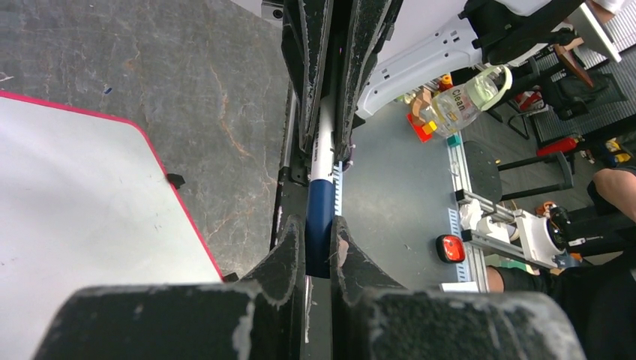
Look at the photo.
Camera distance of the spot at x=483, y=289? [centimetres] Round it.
78 centimetres
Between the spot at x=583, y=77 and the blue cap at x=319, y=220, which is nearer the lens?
the blue cap at x=319, y=220
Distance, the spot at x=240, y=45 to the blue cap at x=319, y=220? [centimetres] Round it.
59 centimetres
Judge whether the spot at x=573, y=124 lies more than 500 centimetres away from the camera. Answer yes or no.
no
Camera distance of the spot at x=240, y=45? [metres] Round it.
0.63 metres
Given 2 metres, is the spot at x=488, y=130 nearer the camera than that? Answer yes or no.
no
